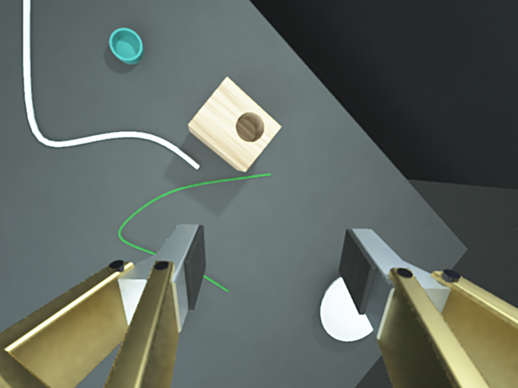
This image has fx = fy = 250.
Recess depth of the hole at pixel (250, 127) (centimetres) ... 5.4
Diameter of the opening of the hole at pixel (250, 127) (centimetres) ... 3.9
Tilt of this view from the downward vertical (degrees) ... 16
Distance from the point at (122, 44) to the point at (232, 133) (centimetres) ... 20.7
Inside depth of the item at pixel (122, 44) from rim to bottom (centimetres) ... 1.5
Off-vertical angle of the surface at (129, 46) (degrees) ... 90
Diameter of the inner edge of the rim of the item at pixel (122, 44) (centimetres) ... 3.6
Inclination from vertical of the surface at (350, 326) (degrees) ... 49
